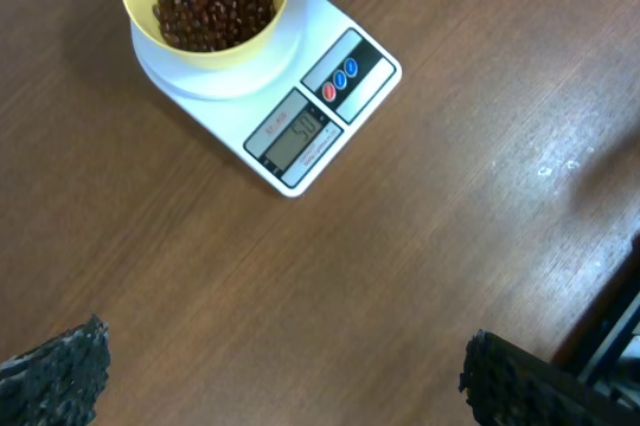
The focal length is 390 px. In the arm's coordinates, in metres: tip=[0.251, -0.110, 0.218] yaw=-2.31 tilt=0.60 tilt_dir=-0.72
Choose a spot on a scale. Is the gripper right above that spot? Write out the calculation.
Scale: pixel (286, 105)
Where the gripper would land: (295, 294)
Gap right in the image ≈ -0.008 m
Gap up in the image ≈ 0.155 m
Image right, in the arm's axes = (cos(yaw), sin(yaw)) = (cos(-2.31), sin(-2.31)) = (-0.674, -0.739)
Image up, in the arm's axes = (-sin(yaw), cos(yaw)) = (0.739, -0.674)
Move = gap right × image right + gap up × image up = -0.008 × (-0.674, -0.739) + 0.155 × (0.739, -0.674) = (0.120, -0.099) m
New position = tip + move = (0.251, -0.110) + (0.120, -0.099) = (0.371, -0.209) m
Distance to move = √(0.120² + (-0.099)²) = 0.156 m
Lined up (within 0.02 m)? 0.156 ≥ 0.02, so no
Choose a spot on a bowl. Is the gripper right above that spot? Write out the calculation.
Bowl: pixel (223, 59)
Where the gripper would land: (295, 294)
Gap right in the image ≈ -0.052 m
Gap up in the image ≈ 0.169 m
Image right, in the arm's axes = (cos(yaw), sin(yaw)) = (cos(-2.31), sin(-2.31)) = (-0.674, -0.739)
Image up, in the arm's axes = (-sin(yaw), cos(yaw)) = (0.739, -0.674)
Move = gap right × image right + gap up × image up = -0.052 × (-0.674, -0.739) + 0.169 × (0.739, -0.674) = (0.160, -0.075) m
New position = tip + move = (0.251, -0.110) + (0.160, -0.075) = (0.411, -0.185) m
Distance to move = √(0.160² + (-0.075)²) = 0.177 m
Lined up (within 0.02 m)? 0.177 ≥ 0.02, so no
